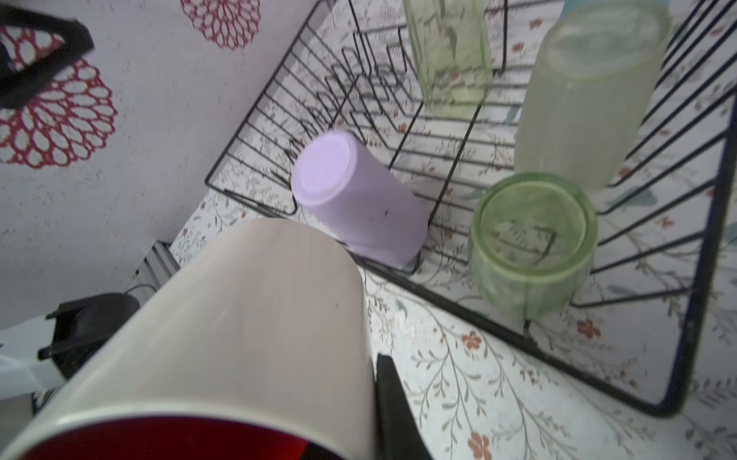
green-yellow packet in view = Nope
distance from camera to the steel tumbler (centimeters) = Not in this picture
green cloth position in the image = Green cloth not found
